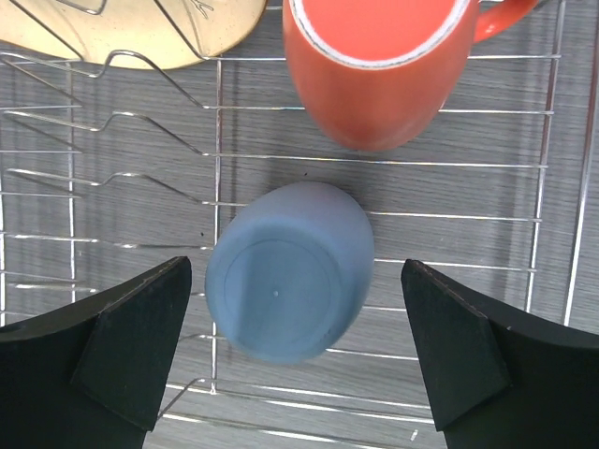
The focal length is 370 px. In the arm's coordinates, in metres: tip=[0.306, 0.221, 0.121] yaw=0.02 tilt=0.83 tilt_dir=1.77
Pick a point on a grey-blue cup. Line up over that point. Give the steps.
Grey-blue cup: pixel (281, 281)
Where the gripper would land: (293, 268)
Gap right in the image ≈ 0.002 m
Gap up in the image ≈ 0.001 m
Image right, in the arm's axes = (cos(yaw), sin(yaw)) = (cos(0.02), sin(0.02)) = (1.000, 0.020)
Image up, in the arm's axes = (-sin(yaw), cos(yaw)) = (-0.020, 1.000)
Move = gap right × image right + gap up × image up = 0.002 × (1.000, 0.020) + 0.001 × (-0.020, 1.000) = (0.002, 0.001) m
New position = tip + move = (0.306, 0.221) + (0.002, 0.001) = (0.308, 0.222) m
Distance to move = √(0.002² + 0.001²) = 0.002 m
Lined up before the move (within 0.02 m)? 0.002 < 0.02, so yes
